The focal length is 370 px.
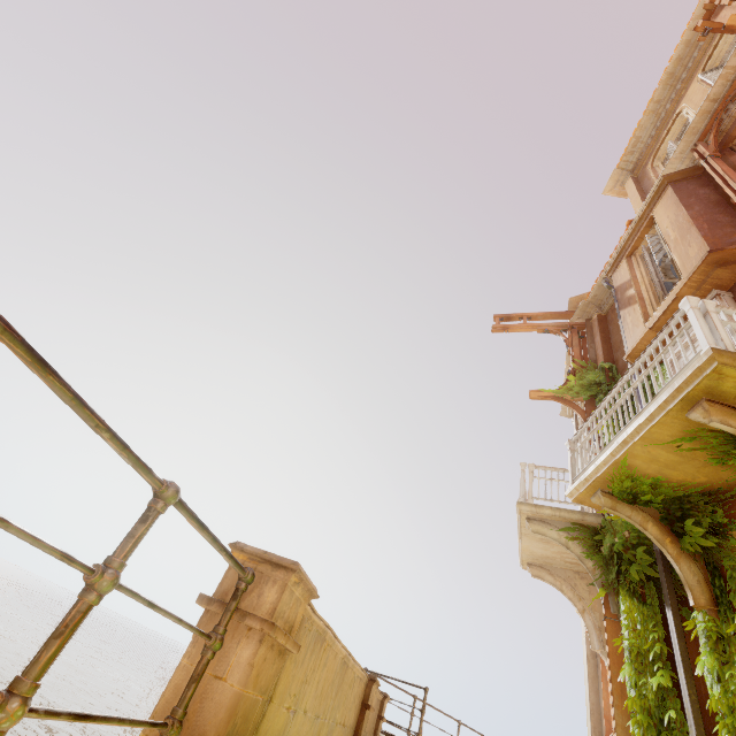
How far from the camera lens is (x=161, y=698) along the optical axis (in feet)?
6.76

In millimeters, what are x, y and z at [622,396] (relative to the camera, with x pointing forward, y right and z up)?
(5691, 3940, -436)

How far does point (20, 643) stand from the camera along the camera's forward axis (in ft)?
198

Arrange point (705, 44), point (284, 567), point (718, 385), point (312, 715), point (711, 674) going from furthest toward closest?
point (705, 44) > point (711, 674) > point (718, 385) > point (312, 715) > point (284, 567)

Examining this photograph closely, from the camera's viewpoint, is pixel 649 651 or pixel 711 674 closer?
pixel 711 674

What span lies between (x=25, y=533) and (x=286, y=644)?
1.92 m

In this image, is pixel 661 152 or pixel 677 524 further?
pixel 661 152

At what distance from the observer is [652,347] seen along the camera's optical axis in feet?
17.4

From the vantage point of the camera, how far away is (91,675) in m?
61.6

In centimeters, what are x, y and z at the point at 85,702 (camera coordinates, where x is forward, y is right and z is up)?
(4494, -3448, -4079)

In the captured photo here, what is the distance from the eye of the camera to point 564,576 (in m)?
9.66

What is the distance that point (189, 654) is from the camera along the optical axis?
2.19 meters

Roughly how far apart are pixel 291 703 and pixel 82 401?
324cm

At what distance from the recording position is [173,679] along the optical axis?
2.12 meters

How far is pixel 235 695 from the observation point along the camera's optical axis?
2.04 m

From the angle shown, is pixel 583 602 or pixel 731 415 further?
pixel 583 602

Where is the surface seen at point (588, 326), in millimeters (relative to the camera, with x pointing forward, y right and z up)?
(12586, 7532, 1436)

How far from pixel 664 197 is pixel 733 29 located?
313cm

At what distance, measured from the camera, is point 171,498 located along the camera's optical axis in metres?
1.56

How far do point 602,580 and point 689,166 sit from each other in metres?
10.0

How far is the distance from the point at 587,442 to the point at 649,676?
3497 mm

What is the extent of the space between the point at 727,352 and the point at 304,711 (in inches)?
219

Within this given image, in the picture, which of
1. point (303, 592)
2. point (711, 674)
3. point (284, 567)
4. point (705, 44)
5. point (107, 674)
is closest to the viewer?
point (284, 567)
